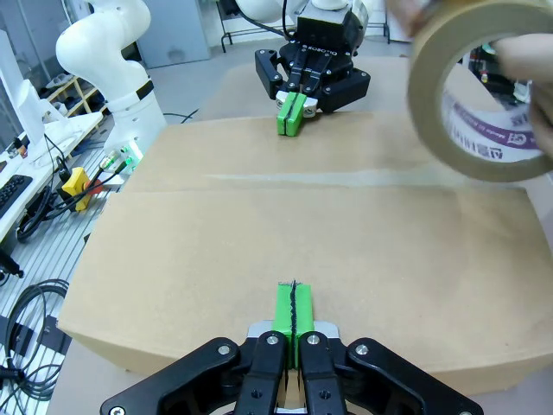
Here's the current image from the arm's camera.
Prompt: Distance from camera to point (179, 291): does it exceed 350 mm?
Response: no

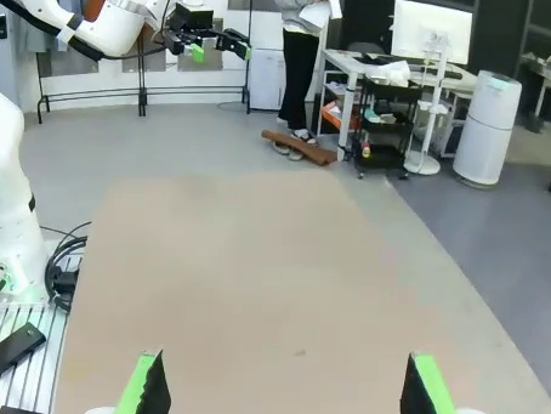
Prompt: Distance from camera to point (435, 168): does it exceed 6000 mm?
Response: no

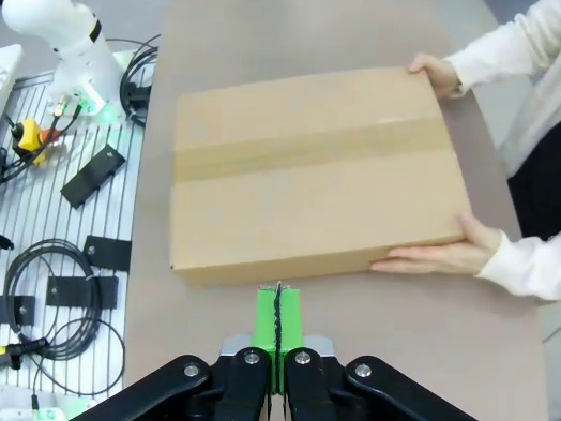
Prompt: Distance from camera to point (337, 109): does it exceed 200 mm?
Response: yes

